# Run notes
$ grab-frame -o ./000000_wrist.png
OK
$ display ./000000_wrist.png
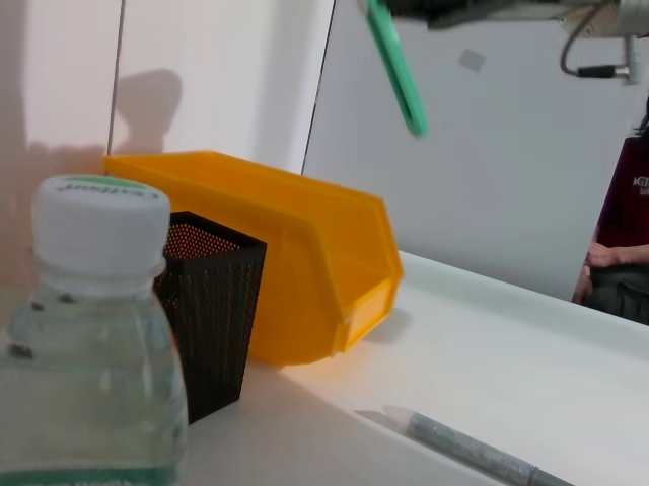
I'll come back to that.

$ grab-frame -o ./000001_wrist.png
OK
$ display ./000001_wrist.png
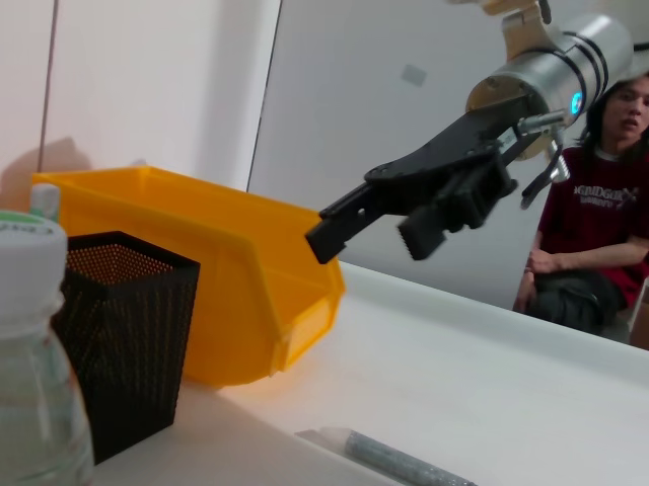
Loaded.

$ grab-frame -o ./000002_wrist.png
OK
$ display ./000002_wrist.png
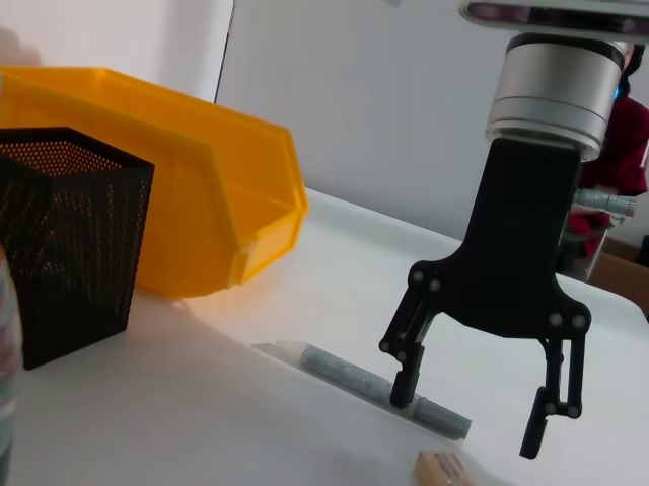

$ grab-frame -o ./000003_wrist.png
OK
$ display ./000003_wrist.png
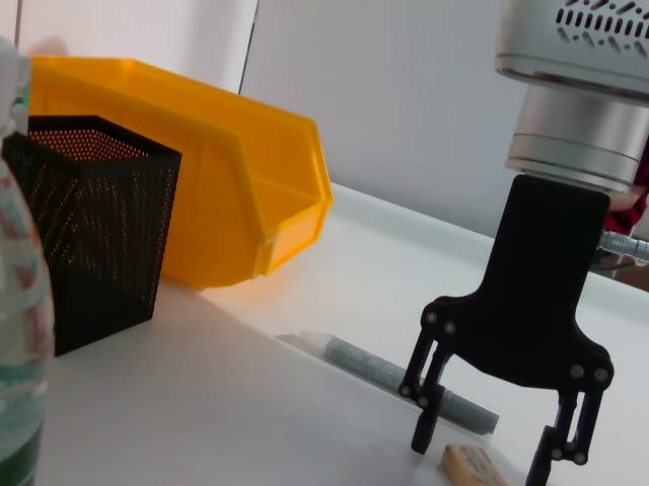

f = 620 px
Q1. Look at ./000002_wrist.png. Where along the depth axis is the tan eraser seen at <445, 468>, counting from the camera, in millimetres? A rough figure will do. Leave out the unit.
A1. 319

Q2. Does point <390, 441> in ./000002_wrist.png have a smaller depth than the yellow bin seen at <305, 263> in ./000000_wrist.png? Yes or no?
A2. yes

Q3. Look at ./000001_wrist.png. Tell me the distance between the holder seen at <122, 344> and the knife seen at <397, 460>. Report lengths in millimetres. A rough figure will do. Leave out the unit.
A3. 185

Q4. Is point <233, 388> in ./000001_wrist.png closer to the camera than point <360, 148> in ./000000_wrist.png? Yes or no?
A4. yes

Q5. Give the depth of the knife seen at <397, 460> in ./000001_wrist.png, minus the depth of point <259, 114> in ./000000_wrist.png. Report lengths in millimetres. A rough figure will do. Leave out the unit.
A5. -350

